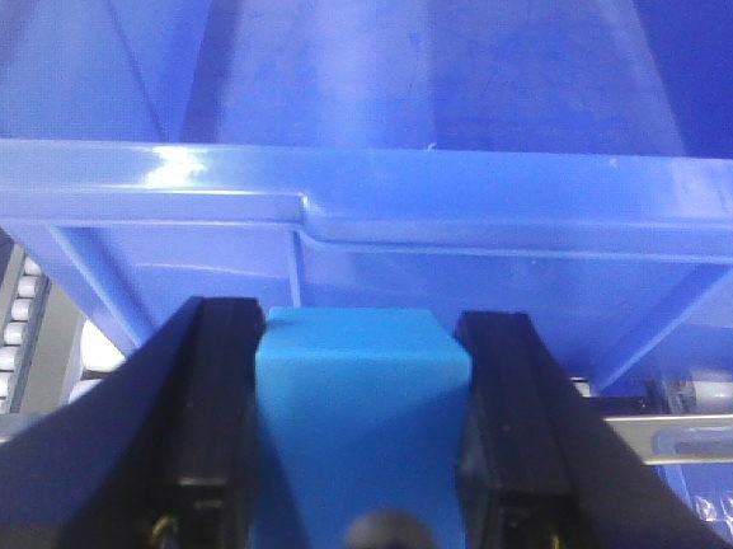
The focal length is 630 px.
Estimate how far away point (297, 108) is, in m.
0.401
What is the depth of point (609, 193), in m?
0.163
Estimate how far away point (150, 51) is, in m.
0.334
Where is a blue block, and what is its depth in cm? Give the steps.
Location: (363, 427)
Opposite edges: (362, 513), (364, 308)
Size in the image = √((364 − 362)² + (513 − 308)²) = 205 px
Physical size ≈ 3.5 cm
Depth = focal length × physical size ÷ size in the image = 630 × 3.5 ÷ 205 = 10.8 cm
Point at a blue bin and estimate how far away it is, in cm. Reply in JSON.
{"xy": [356, 200], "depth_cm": 16.2}
